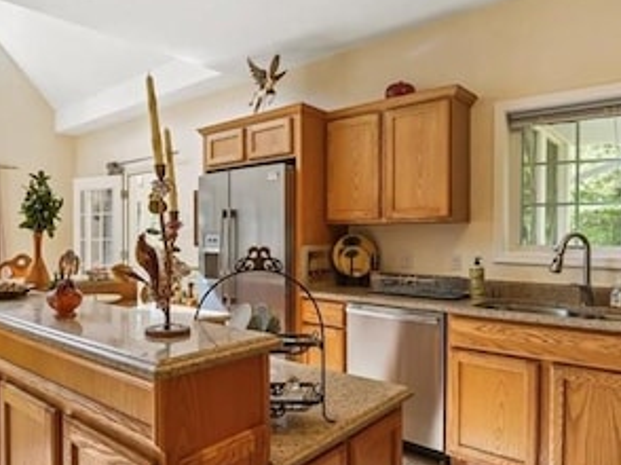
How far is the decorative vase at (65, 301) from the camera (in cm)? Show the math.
Opposite edges: (65, 278), (65, 320)
Physical size ≈ 12.3 cm
Size in the image = 320 - 278 = 42 px
Focal length ≈ 520 px
Distance = focal length × physical size / size in the image = 520 × 12.3 / 42 = 152.3 cm
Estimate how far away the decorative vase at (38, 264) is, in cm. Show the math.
Opposite edges: (44, 232), (37, 289)
Physical size ≈ 25.4 cm
Size in the image = √((44 - 37)² + (289 - 232)²) = 57 px
Distance = focal length × physical size / size in the image = 520 × 25.4 / 57 = 231.7 cm
